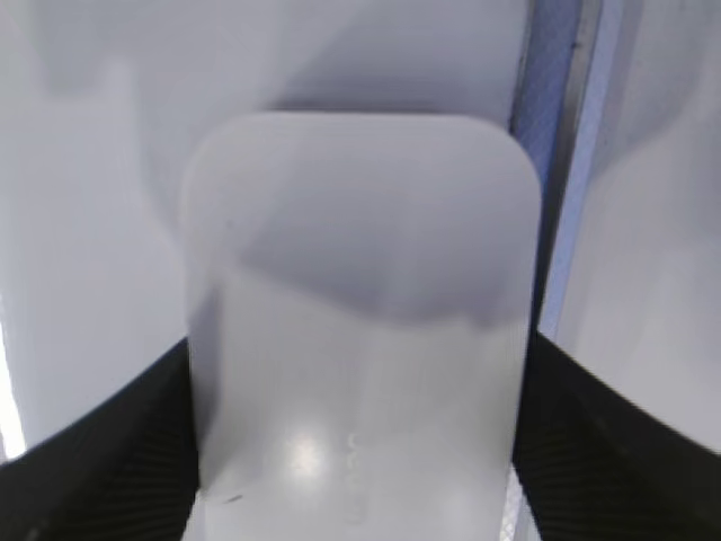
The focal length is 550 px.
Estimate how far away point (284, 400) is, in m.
0.099
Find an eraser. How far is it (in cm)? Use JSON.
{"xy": [361, 317], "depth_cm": 9.6}
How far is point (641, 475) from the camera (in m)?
0.069
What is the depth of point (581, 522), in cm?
8.5
